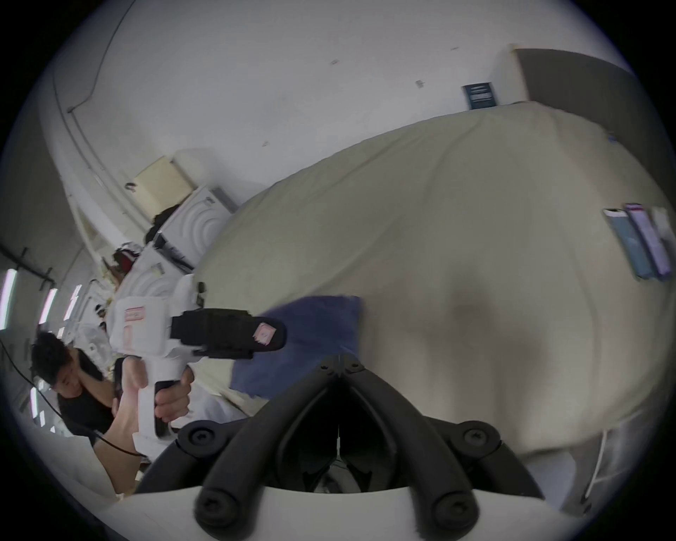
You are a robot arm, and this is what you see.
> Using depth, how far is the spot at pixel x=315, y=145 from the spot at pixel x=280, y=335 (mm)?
1215 millimetres
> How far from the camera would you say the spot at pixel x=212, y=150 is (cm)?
112.9 centimetres
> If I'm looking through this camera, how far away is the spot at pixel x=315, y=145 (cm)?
105.1 centimetres
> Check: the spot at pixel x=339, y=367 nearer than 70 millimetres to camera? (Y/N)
N
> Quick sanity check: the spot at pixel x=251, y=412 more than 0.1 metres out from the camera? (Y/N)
Y
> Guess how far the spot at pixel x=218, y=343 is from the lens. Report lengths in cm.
14.5 centimetres
